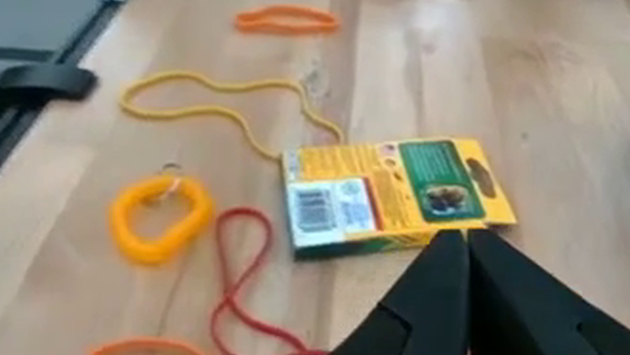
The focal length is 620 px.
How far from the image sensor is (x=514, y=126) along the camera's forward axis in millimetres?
381

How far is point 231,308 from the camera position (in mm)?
284

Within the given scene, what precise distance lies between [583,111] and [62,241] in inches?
12.48

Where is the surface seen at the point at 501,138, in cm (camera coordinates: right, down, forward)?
(11.6, -2.4, 37.3)

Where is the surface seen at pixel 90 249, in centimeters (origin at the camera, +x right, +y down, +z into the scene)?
(-10.4, 3.3, 31.2)

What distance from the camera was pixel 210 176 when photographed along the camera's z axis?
34.9cm

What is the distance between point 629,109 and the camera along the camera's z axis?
395mm

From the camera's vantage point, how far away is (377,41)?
1.505ft

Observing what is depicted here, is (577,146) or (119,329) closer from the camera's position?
(119,329)

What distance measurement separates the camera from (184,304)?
11.31 inches

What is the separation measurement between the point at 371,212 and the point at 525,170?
0.104m

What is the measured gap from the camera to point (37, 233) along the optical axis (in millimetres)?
320

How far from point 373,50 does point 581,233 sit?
20.8cm

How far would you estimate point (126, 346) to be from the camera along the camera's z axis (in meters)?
0.273

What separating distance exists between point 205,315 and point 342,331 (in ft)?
0.198

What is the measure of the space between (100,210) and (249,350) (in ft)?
0.381

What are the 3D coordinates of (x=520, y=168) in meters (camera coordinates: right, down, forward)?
(0.121, -0.005, 0.352)

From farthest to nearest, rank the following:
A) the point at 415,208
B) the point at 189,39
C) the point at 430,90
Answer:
the point at 189,39, the point at 430,90, the point at 415,208

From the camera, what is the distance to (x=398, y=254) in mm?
306

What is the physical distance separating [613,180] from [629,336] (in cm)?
31.4

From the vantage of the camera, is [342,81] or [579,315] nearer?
[579,315]

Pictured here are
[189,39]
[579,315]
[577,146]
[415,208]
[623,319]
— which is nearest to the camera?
[579,315]
